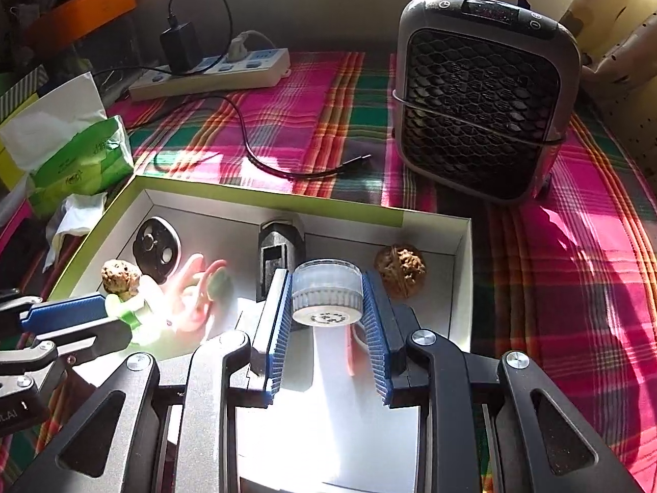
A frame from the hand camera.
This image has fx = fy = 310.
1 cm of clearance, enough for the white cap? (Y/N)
N

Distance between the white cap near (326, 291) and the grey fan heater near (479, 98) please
13.7 cm

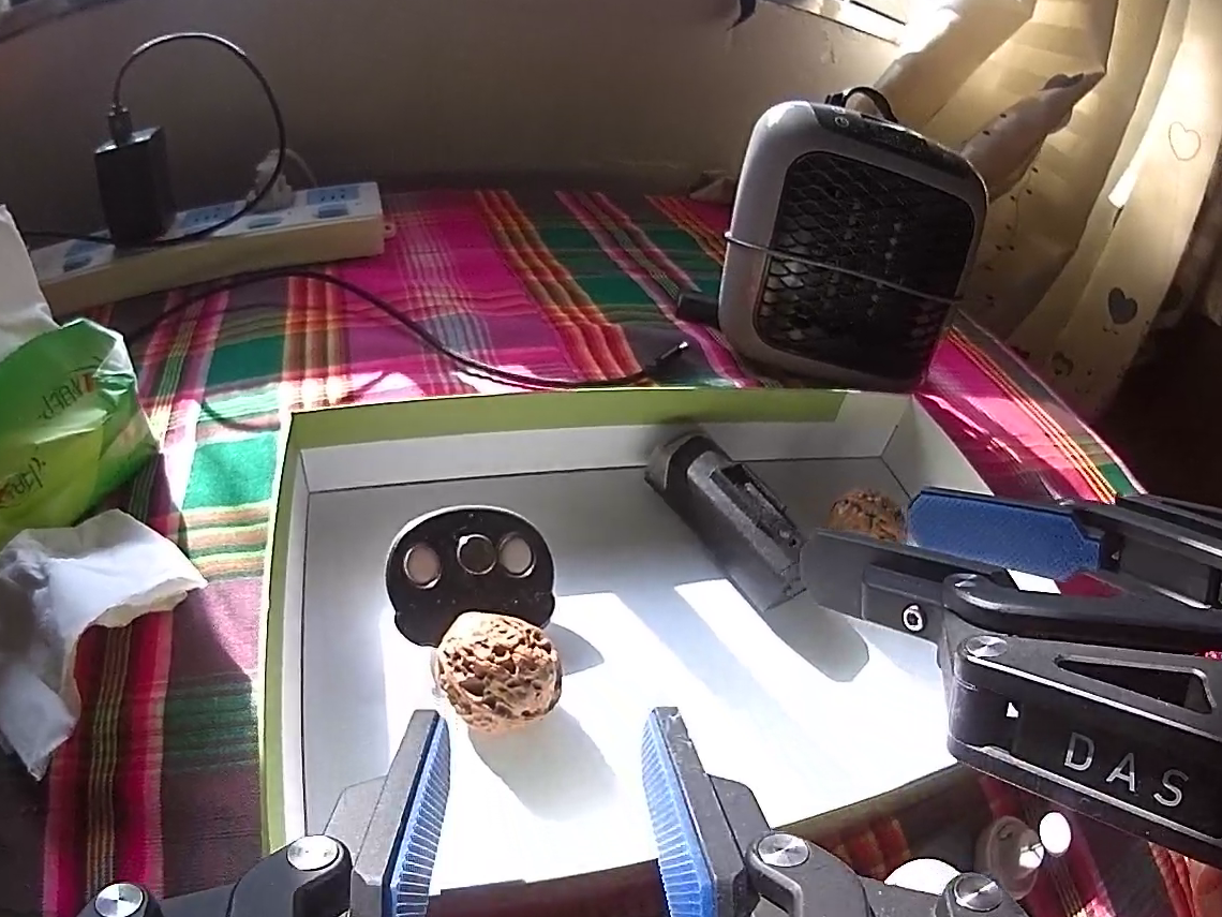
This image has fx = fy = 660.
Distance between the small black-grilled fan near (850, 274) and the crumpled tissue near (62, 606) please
31.7 cm

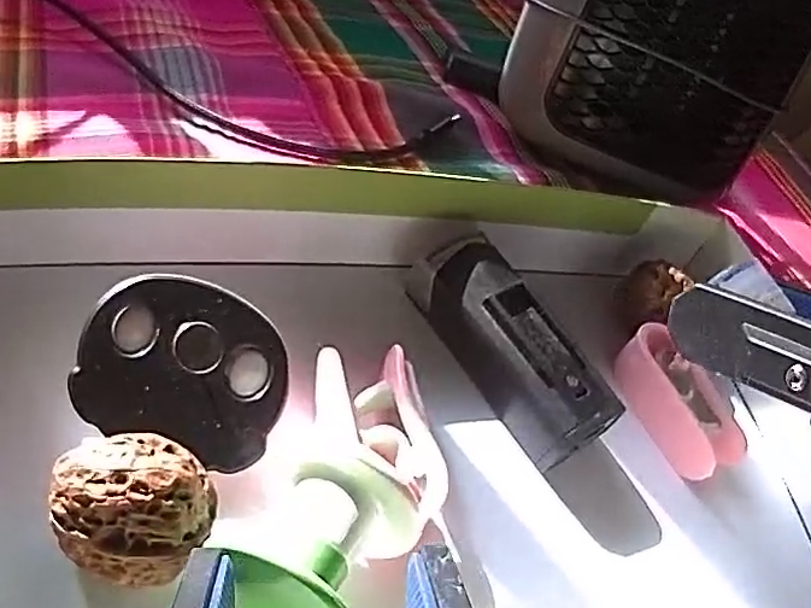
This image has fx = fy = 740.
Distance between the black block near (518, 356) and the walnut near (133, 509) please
10.5 cm

